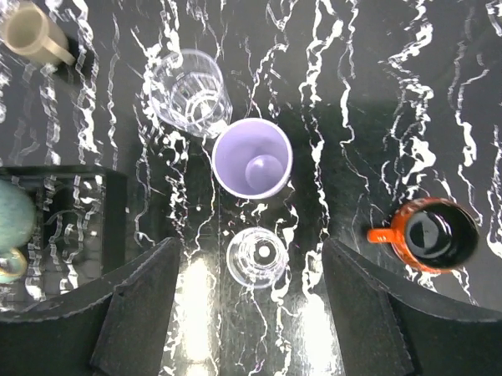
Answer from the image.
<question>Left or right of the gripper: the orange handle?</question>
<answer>right</answer>
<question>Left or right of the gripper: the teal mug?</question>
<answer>left</answer>
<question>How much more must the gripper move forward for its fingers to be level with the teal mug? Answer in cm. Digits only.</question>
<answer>17.0</answer>
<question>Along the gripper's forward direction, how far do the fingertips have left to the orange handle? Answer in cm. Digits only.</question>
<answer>11.4</answer>
